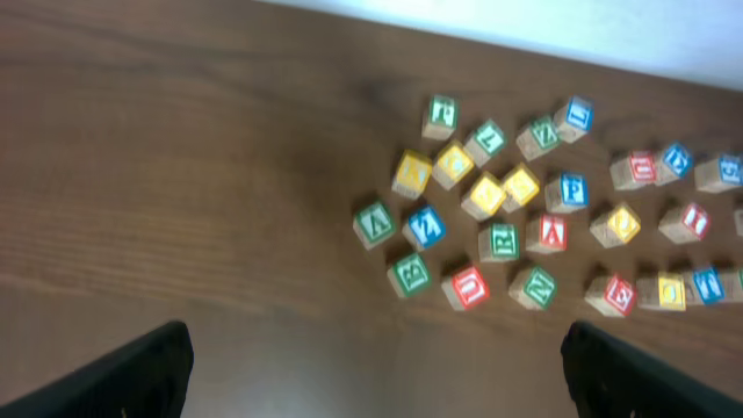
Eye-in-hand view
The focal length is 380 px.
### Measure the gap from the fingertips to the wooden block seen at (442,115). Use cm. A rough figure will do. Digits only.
34

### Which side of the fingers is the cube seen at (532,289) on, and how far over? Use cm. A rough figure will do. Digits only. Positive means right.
15

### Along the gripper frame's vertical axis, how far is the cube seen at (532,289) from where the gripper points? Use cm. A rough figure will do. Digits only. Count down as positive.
16

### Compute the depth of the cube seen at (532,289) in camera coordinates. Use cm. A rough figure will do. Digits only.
37

